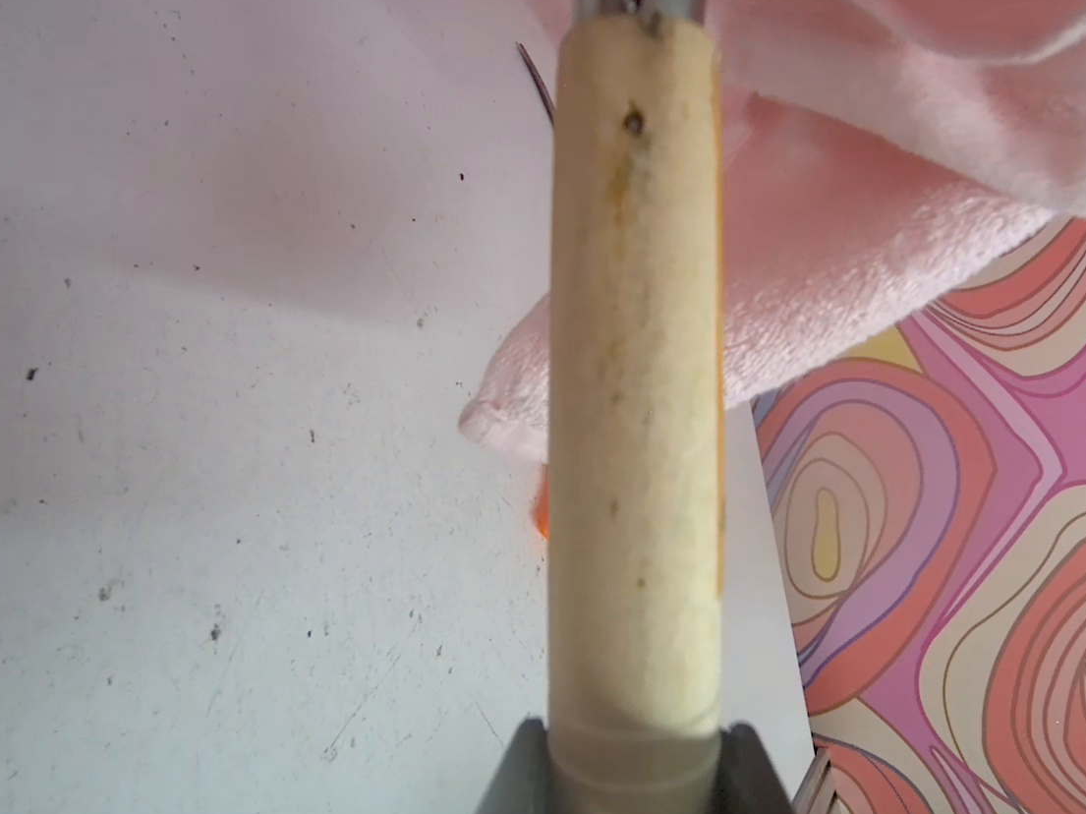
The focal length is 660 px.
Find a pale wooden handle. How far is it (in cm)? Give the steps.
Pixel: (637, 437)
Edges: (550, 500), (720, 500)
Size in pixels = 720 − 550 = 170 px
Real size ≈ 2.2 cm
Distance from the camera = focal length × real size ÷ size in pixels = 660 × 2.2 ÷ 170 = 8.5 cm
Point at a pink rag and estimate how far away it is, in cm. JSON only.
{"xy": [1024, 4], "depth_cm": 9.9}
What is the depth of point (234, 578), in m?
0.20
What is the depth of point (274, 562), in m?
0.21
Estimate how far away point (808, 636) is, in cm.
73.8
